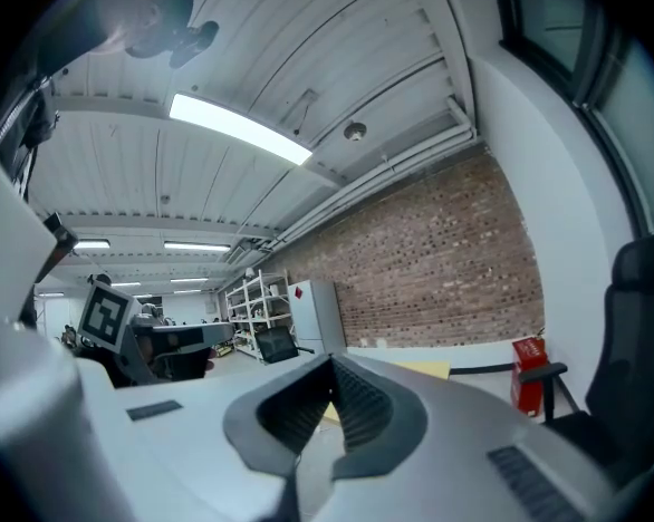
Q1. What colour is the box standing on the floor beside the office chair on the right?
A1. The box is red.

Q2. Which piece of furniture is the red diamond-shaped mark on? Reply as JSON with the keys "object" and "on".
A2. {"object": "red diamond-shaped mark", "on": "cabinet"}

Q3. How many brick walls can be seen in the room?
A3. One brick wall

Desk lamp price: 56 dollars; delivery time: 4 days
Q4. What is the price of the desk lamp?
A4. 56 dollars

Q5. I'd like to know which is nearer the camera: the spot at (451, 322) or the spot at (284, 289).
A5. the spot at (451, 322)

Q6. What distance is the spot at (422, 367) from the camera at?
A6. approx. 0.76 meters

